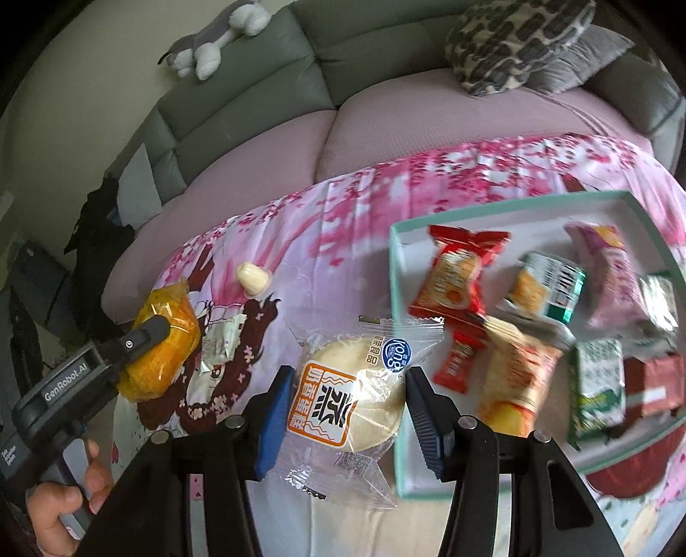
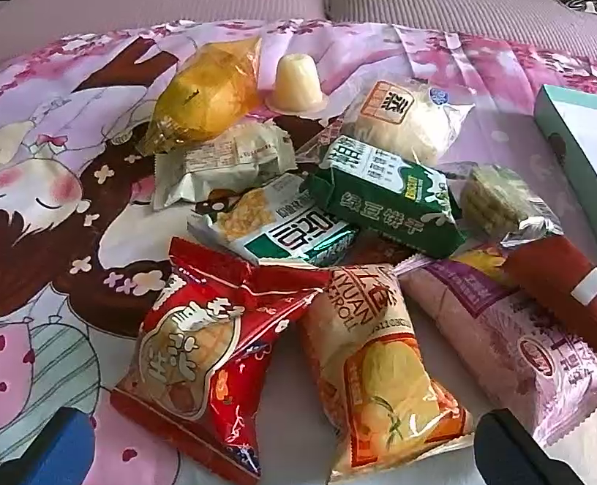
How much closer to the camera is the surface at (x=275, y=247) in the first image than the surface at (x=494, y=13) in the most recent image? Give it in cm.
14.1 cm.
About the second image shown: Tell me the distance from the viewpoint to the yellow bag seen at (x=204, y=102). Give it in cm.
24.0 cm.
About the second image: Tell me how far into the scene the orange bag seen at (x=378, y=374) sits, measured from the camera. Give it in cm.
14.3 cm.
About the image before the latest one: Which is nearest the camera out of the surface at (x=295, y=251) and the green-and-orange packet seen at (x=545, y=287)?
The green-and-orange packet seen at (x=545, y=287).
